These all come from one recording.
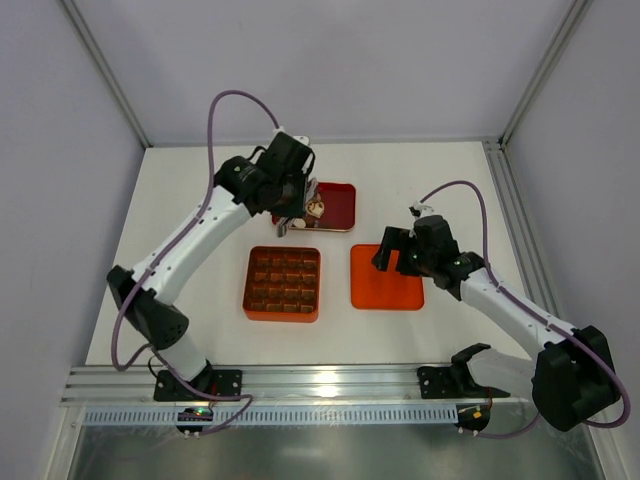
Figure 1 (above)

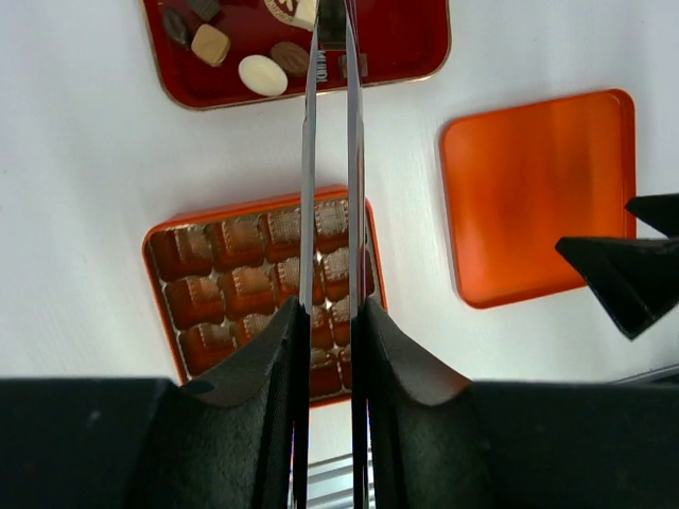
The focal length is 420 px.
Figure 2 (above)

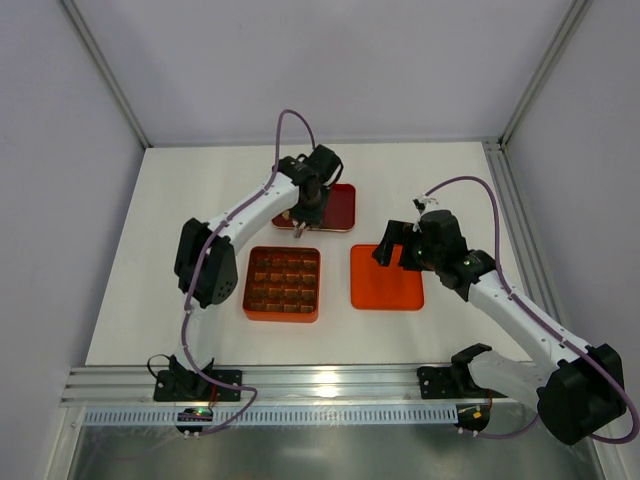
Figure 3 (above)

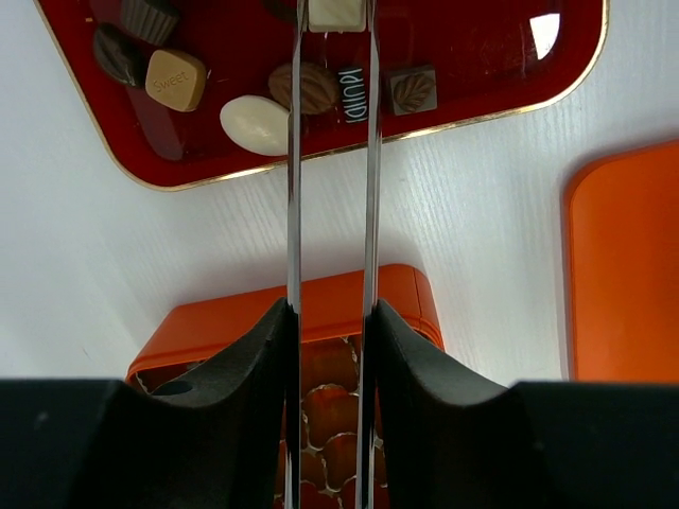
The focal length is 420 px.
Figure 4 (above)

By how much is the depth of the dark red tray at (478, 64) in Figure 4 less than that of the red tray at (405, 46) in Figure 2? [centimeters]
15.8 cm.

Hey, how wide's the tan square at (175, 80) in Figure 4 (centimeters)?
2.7 cm.

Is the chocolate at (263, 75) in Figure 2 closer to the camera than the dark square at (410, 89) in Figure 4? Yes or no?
No.

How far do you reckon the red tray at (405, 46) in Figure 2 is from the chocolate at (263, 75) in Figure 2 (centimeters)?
12.5 cm.

